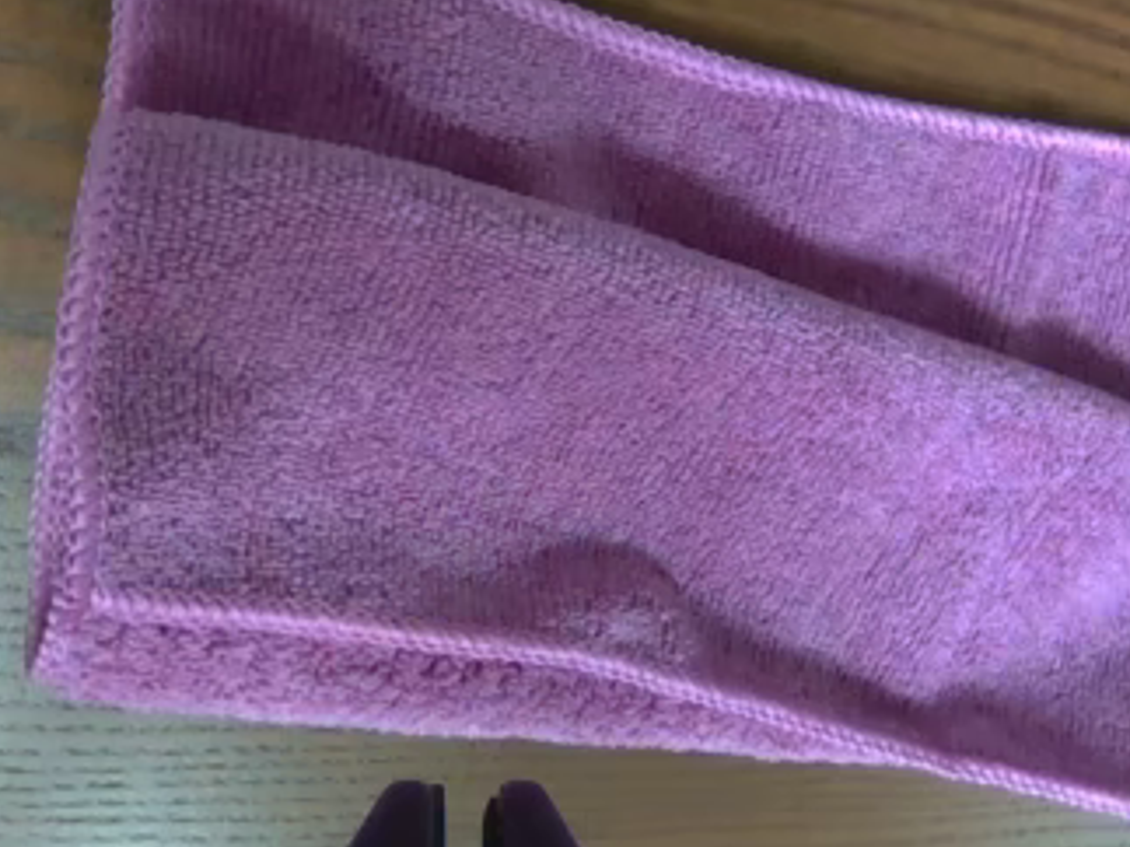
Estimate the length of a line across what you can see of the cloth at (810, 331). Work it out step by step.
Actual size ≈ 12.0 cm
Opposite edges: (745, 755), (848, 91)
Apparent size = √((848 - 745)² + (755 - 91)²) = 672 px
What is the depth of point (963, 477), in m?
0.205
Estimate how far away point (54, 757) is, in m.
0.192
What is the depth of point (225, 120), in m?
0.168
